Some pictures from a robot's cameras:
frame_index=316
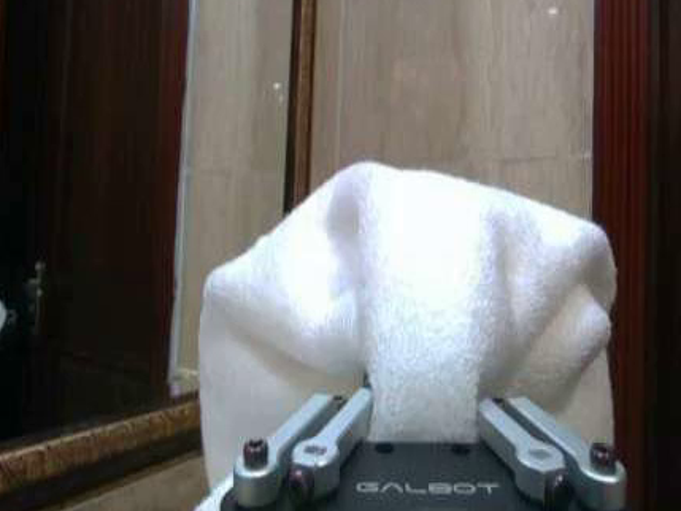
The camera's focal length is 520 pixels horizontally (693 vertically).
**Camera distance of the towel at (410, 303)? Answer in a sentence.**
The range from the camera to the towel at (410, 303) is 19.0 centimetres.

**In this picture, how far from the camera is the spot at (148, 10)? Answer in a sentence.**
The depth at the spot at (148, 10) is 114.6 centimetres.

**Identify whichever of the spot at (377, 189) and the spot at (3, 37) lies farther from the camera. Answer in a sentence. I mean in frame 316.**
Checking the spot at (377, 189) against the spot at (3, 37), the farther from the camera turns out to be the spot at (3, 37).

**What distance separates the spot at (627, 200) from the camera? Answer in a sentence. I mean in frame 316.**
The camera sees the spot at (627, 200) at a depth of 54.6 centimetres.

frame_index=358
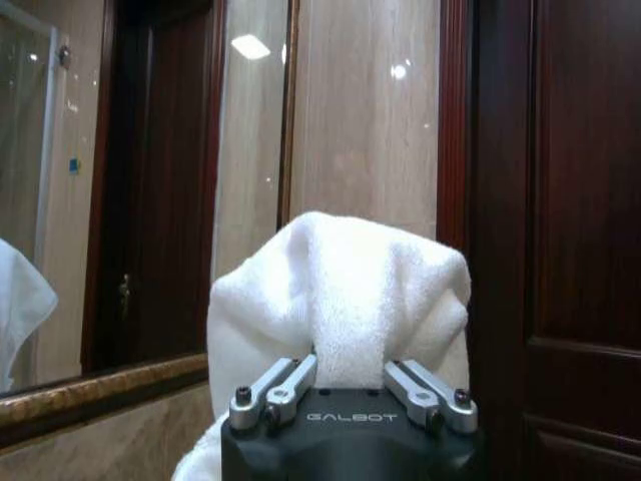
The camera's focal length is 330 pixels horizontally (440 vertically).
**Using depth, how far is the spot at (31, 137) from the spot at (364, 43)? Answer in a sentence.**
Between the spot at (31, 137) and the spot at (364, 43), the distance is 174.9 centimetres.

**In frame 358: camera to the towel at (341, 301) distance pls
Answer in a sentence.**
The towel at (341, 301) appears at a camera distance of 18.5 centimetres.

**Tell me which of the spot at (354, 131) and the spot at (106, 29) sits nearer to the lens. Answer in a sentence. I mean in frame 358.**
Of the spot at (106, 29) and the spot at (354, 131), the one nearer the lens is the spot at (354, 131).

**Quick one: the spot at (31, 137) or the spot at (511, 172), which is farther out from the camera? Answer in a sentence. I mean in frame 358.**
Comparing how far the spot at (511, 172) and the spot at (31, 137) are from the camera, the farther is the spot at (31, 137).

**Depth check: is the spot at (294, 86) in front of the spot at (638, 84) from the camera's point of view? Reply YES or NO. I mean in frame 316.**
NO

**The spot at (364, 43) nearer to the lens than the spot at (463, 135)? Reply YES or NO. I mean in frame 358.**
NO

